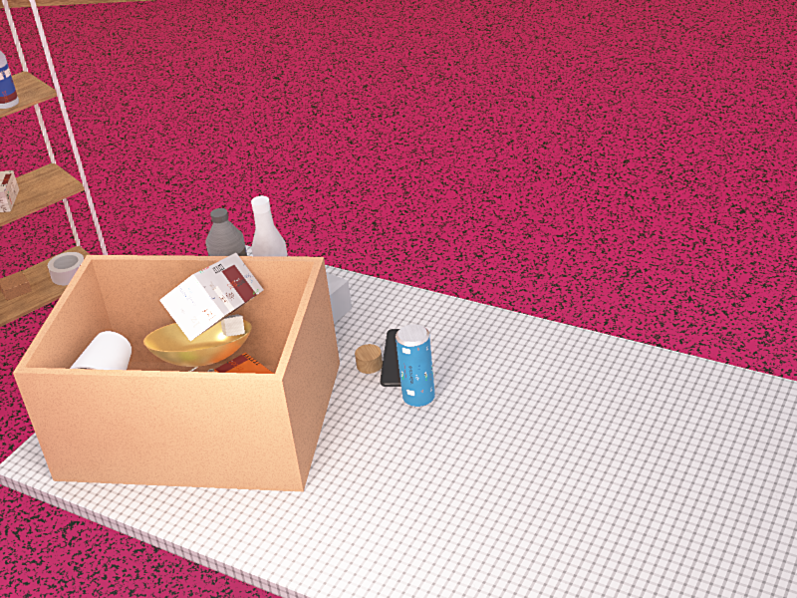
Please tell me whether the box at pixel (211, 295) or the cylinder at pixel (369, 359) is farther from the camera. The cylinder lies farther out.
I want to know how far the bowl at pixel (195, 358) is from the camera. Looks like 175 centimetres.
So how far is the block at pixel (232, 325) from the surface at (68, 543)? Roughly 111 centimetres in a straight line.
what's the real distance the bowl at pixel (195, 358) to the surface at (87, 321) The distance is about 24 centimetres.
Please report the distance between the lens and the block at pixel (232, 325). Depth: 182 centimetres.
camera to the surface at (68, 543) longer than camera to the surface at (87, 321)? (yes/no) Yes.
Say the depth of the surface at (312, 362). The depth is 177 centimetres.
